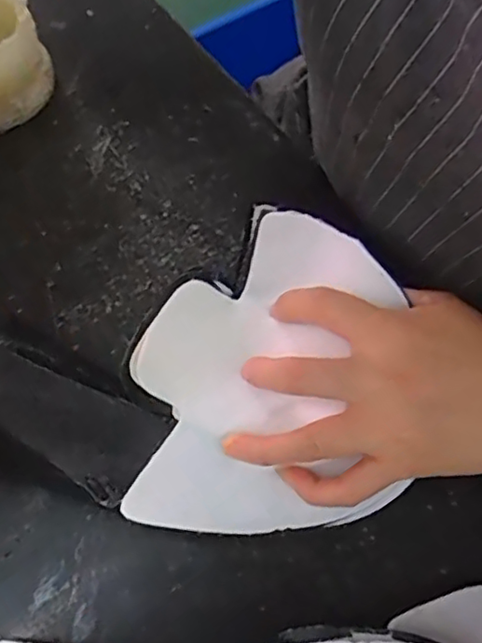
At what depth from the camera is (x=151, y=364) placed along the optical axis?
0.307 metres

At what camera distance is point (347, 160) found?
31.3cm

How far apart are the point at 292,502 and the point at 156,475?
68 millimetres

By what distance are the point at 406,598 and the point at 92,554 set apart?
15.2 centimetres

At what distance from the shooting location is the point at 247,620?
0.891ft

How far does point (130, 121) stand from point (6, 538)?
0.267 m

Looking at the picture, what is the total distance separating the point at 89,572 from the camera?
10.95 inches

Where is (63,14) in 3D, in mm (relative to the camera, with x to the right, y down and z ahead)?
(-124, -212, 435)

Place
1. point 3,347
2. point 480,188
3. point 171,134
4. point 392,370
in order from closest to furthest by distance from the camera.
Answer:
point 480,188 → point 392,370 → point 3,347 → point 171,134

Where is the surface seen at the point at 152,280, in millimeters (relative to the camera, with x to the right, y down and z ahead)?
(-52, -23, 351)

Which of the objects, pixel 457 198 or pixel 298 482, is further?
pixel 298 482

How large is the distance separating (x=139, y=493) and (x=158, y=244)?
0.151 m

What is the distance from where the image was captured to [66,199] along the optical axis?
14.63 inches

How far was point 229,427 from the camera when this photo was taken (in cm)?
29.7

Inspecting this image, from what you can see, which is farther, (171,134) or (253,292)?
(171,134)

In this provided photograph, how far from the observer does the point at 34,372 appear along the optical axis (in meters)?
0.318

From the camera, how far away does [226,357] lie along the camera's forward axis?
1.025 ft

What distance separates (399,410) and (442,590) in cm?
9.7

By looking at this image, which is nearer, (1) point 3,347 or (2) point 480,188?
(2) point 480,188

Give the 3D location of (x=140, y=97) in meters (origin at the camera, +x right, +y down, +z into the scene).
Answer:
(-0.067, -0.147, 0.411)

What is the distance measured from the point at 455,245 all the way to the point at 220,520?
0.167 meters

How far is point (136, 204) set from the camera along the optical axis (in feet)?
1.223

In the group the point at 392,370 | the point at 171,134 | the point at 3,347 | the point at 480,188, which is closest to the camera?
the point at 480,188
